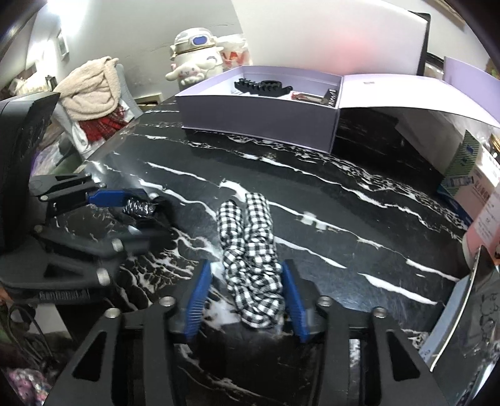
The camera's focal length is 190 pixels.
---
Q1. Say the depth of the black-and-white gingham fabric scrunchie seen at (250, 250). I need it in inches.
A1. roughly 4.4 inches

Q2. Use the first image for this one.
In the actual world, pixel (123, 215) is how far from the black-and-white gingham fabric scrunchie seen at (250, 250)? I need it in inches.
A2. roughly 5.8 inches

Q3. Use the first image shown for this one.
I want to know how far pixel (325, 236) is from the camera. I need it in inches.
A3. roughly 5.5 inches

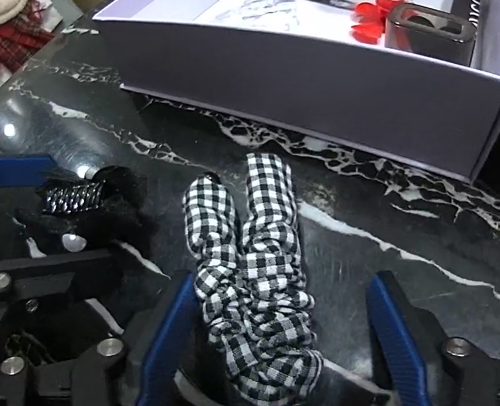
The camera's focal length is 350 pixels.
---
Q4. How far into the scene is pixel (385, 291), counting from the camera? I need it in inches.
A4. roughly 4.0 inches

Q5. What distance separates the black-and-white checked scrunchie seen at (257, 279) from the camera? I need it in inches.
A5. roughly 4.3 inches

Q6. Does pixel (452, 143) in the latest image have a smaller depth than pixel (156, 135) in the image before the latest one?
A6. yes

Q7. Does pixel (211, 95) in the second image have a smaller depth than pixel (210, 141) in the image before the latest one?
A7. yes

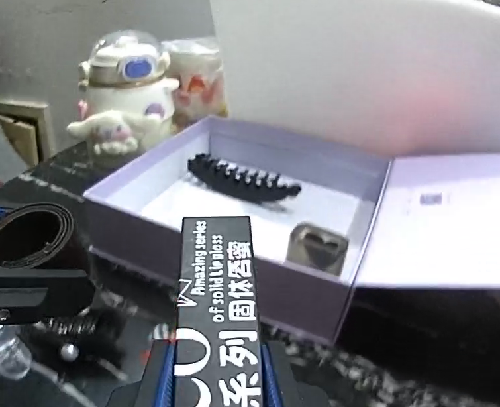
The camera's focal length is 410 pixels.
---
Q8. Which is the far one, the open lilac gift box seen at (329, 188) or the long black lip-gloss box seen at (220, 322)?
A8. the open lilac gift box

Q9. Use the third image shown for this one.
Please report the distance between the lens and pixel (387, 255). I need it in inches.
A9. roughly 10.1 inches

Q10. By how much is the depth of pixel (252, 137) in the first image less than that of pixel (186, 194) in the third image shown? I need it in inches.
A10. 7.6 inches

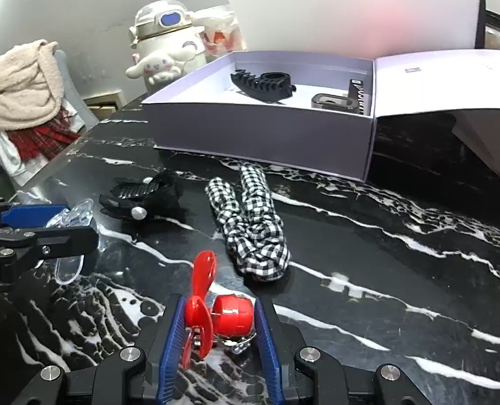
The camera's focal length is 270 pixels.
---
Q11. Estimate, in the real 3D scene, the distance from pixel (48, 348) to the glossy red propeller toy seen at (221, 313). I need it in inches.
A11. roughly 5.2 inches

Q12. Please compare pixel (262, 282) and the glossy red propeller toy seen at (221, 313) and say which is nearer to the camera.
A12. the glossy red propeller toy seen at (221, 313)

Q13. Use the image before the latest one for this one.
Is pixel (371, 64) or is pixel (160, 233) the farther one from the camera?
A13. pixel (371, 64)

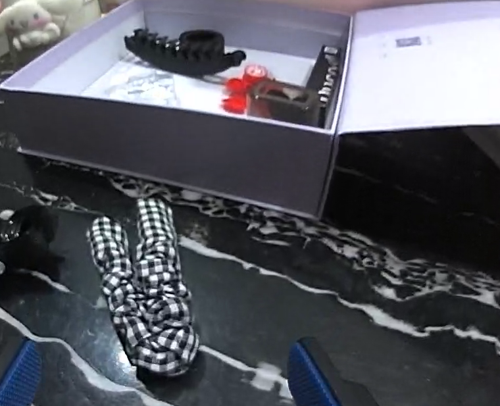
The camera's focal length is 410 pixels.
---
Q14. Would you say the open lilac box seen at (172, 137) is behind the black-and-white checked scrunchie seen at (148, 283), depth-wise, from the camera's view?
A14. yes

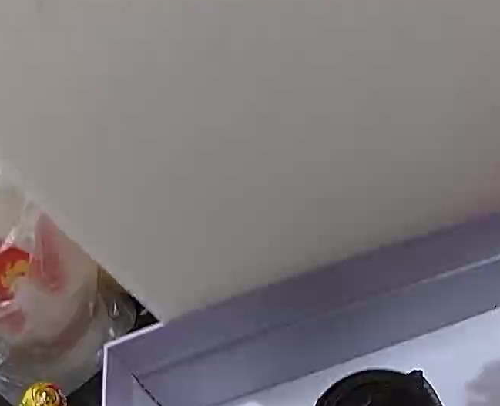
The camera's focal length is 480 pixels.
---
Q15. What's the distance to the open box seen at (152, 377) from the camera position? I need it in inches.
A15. roughly 6.8 inches

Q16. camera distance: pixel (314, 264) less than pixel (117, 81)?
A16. no

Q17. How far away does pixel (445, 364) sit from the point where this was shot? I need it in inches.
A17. roughly 6.7 inches

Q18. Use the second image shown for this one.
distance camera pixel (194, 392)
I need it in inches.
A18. roughly 4.5 inches

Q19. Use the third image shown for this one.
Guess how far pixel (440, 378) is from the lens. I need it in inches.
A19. roughly 9.8 inches

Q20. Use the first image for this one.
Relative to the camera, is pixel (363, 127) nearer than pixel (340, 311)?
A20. no

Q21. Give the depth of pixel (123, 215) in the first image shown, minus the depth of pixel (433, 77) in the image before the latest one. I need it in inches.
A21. -1.2 inches

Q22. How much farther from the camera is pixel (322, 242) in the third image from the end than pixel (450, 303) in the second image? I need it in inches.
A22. 2.3 inches

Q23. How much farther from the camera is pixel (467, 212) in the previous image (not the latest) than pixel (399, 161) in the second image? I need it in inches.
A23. 3.7 inches

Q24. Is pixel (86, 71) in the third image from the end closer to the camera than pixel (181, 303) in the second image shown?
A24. no

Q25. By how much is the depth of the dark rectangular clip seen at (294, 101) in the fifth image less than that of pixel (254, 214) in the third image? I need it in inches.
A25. 6.4 inches

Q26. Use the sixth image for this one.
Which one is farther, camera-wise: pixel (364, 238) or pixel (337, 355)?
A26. pixel (337, 355)

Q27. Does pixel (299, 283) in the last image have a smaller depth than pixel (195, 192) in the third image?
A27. yes

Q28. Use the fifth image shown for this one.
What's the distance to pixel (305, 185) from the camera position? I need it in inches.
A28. roughly 8.6 inches

